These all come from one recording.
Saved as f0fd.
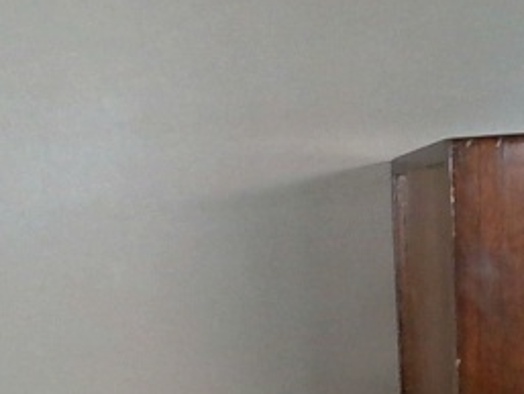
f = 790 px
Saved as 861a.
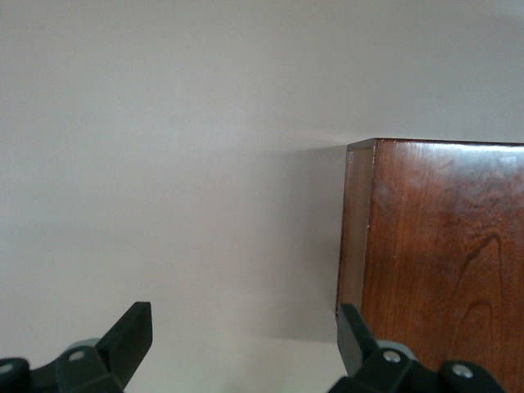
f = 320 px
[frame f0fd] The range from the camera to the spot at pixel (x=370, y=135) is 61 cm.
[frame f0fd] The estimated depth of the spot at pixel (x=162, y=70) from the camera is 62 cm.
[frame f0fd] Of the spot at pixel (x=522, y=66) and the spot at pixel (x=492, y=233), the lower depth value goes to the spot at pixel (x=492, y=233).
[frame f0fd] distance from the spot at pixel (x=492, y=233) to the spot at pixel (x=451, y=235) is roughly 2 cm
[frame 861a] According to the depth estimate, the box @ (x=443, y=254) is 41 cm from the camera.
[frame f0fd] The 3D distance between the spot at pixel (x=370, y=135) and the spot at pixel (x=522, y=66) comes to 12 cm.
